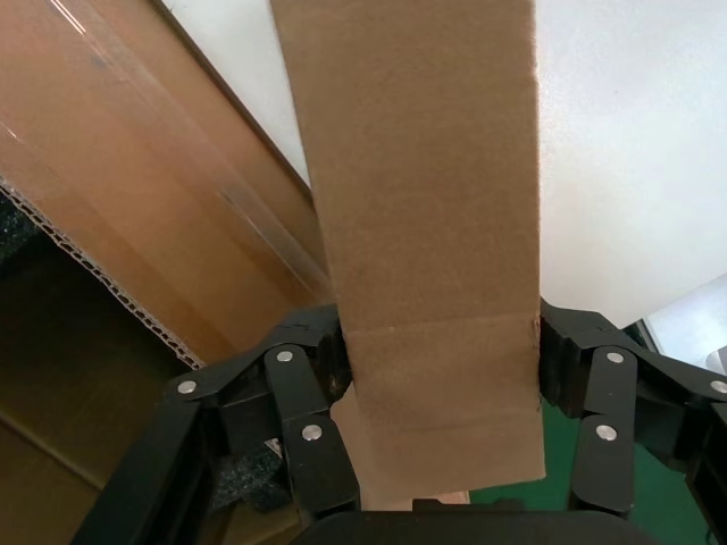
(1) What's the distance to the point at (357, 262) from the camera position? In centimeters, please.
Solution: Around 12.7cm
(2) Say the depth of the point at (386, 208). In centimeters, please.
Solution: Around 12.2cm
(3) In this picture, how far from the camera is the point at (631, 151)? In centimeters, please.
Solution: Around 28.7cm
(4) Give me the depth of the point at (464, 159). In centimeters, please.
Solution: Around 11.7cm
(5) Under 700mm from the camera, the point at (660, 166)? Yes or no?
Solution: Yes
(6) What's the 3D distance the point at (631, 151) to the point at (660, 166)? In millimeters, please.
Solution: Around 23mm
